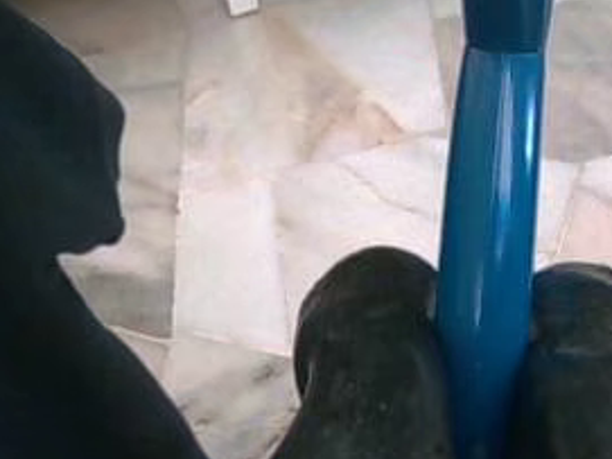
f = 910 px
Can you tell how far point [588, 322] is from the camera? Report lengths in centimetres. Approximately 8 centimetres.
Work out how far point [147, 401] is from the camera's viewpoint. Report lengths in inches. Its depth is about 19 inches.
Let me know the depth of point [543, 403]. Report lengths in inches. It's 3 inches away.
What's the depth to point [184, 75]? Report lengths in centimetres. About 115 centimetres.
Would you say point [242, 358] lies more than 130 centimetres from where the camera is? No
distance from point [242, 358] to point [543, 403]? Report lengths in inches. I'd say 34 inches.
